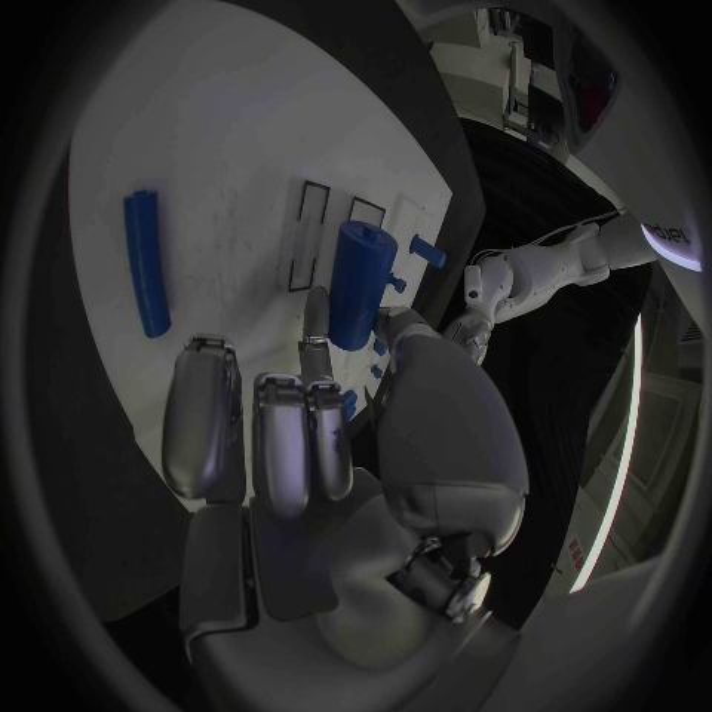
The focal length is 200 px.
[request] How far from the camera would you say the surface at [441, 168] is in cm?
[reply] Around 20cm.
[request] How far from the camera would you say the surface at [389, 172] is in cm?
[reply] Around 14cm.
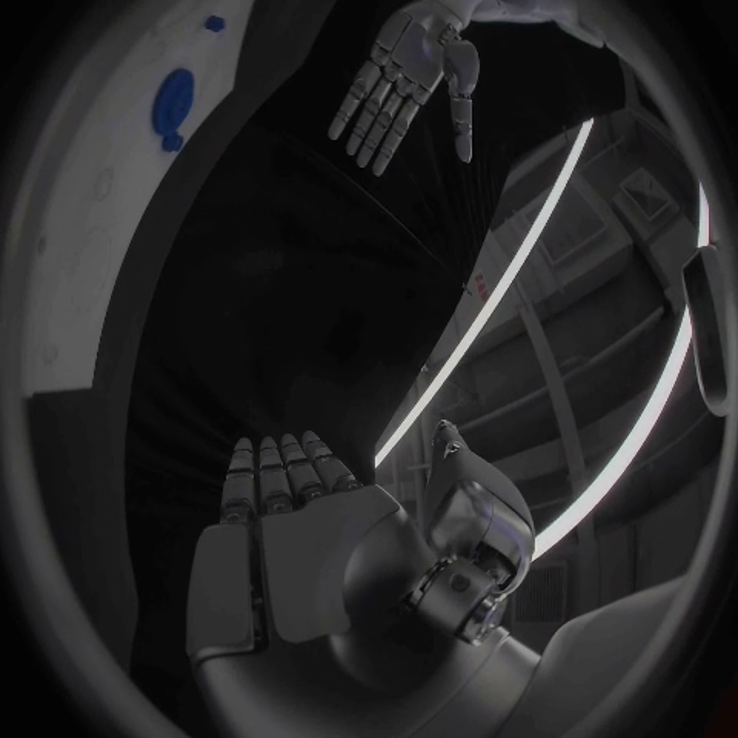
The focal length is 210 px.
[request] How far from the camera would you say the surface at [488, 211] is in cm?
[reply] Around 103cm.
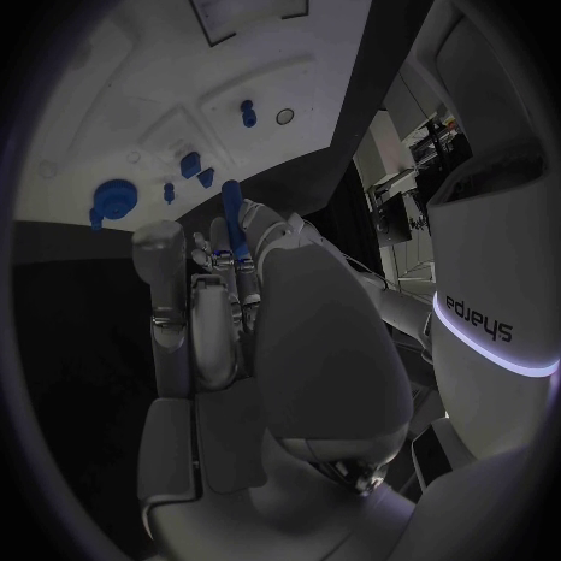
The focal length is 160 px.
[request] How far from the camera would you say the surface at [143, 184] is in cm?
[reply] Around 15cm.
